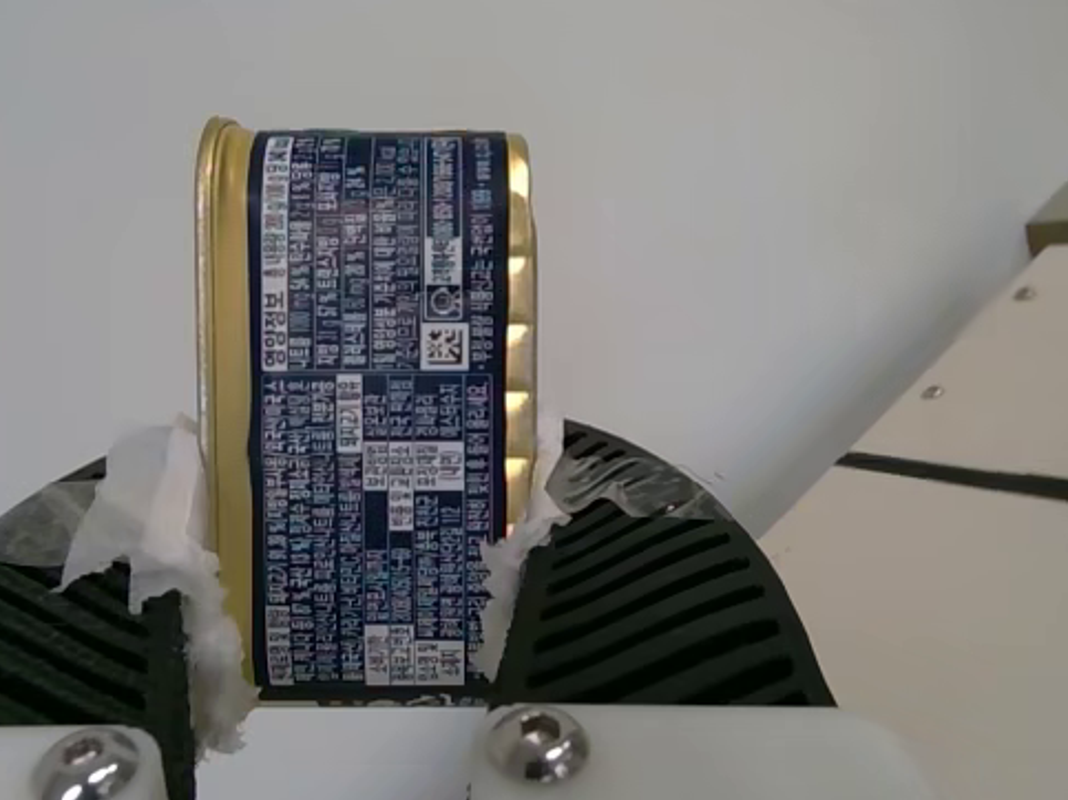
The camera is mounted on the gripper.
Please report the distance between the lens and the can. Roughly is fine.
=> 11 centimeters
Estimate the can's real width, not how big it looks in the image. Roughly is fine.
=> 4 centimeters
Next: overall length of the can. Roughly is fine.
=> 8 centimeters
